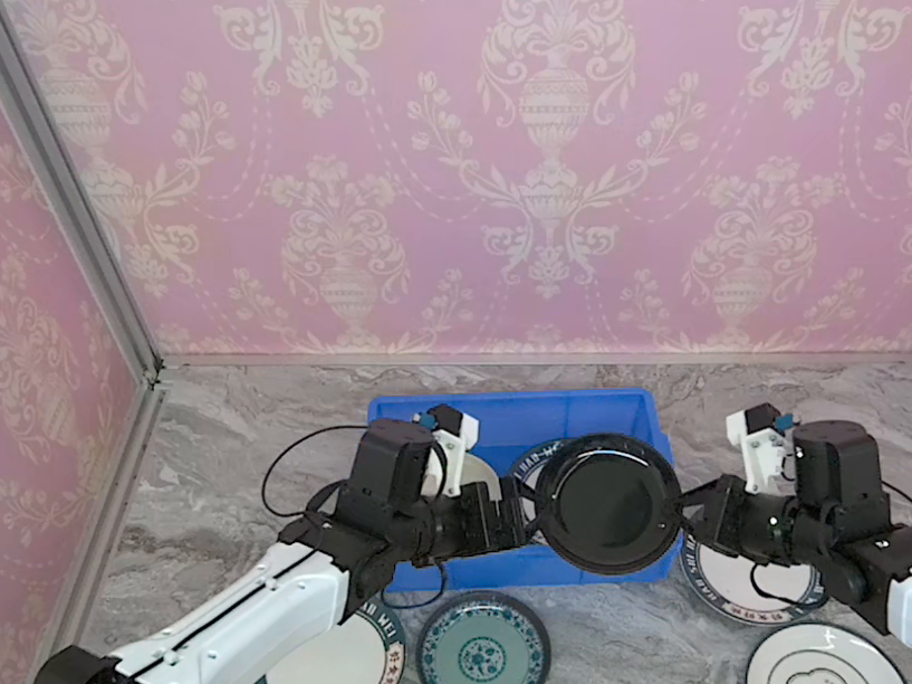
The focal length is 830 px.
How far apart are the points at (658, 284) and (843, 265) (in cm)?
25.4
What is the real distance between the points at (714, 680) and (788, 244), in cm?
58.4
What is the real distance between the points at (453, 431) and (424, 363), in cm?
46.0
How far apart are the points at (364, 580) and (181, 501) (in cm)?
54.3
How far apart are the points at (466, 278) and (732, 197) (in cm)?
36.9
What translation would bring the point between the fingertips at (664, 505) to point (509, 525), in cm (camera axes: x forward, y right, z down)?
-9.1, -16.1, 1.1
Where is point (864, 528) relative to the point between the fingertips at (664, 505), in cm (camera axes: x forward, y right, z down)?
-18.0, 12.7, 0.4
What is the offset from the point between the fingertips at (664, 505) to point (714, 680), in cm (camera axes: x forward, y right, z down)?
6.9, 6.9, 19.9
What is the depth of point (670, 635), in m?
0.958
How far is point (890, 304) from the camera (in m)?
1.199
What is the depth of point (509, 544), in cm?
76.2
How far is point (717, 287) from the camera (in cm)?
117.4
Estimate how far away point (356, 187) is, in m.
1.051
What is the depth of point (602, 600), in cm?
98.7
